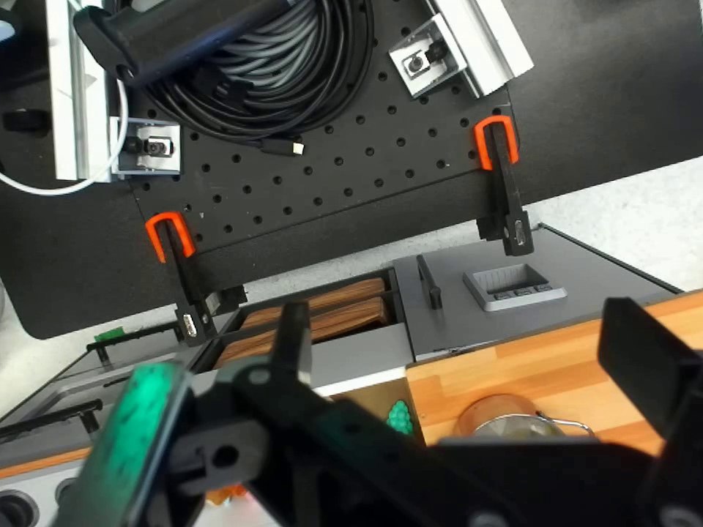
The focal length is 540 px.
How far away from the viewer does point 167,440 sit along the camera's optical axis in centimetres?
9.7

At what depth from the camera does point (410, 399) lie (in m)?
0.702

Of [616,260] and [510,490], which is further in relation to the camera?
[616,260]

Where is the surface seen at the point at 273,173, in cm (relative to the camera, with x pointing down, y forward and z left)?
(-7.3, 44.1, 6.3)

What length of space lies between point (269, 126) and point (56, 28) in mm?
158

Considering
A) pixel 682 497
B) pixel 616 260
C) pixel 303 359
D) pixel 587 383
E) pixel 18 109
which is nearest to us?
pixel 682 497

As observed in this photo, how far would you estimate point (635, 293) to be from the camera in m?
0.657

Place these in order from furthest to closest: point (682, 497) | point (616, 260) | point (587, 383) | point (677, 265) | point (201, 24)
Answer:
point (677, 265)
point (616, 260)
point (587, 383)
point (201, 24)
point (682, 497)

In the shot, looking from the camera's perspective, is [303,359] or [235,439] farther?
[303,359]

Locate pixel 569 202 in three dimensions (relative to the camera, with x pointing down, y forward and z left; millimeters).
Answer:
(-131, 1134, -468)

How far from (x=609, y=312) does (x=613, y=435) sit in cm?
57.3

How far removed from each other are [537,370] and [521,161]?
0.966 ft

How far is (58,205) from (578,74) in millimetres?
440

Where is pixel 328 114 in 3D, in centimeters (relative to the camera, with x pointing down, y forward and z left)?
(-11.6, 42.0, 1.8)

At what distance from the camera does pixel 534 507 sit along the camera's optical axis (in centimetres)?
7.9

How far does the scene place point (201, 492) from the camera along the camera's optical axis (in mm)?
91

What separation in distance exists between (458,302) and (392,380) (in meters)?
0.184

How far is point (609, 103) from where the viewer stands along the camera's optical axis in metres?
0.418

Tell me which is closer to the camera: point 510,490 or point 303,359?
point 510,490

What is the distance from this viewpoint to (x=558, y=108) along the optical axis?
1.383ft

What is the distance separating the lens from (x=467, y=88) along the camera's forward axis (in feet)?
1.370

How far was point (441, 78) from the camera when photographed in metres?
0.406

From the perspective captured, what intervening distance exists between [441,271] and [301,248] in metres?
0.531
